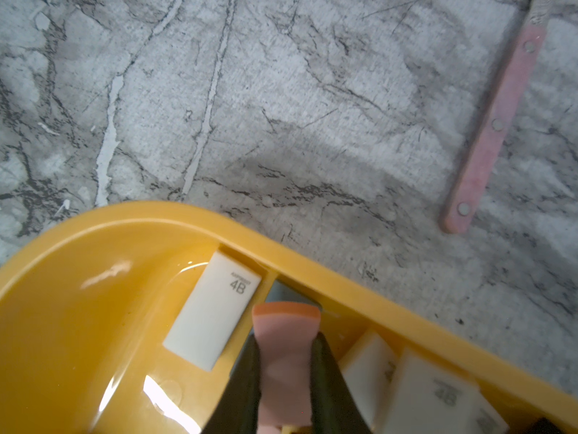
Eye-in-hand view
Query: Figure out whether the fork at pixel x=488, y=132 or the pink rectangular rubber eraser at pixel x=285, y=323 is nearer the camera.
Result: The pink rectangular rubber eraser.
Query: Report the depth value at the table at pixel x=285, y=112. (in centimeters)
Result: 13.7 centimeters.
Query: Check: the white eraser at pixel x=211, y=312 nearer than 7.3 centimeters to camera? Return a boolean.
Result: False
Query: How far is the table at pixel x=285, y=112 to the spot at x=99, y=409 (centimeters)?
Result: 16.4 centimeters.
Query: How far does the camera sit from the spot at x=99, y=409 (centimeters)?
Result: 11.3 centimeters.
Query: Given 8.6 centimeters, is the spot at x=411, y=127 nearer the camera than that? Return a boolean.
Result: False
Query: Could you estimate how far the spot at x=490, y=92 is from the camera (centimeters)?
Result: 13.9 centimeters.
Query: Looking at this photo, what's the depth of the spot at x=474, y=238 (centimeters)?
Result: 12.9 centimeters.
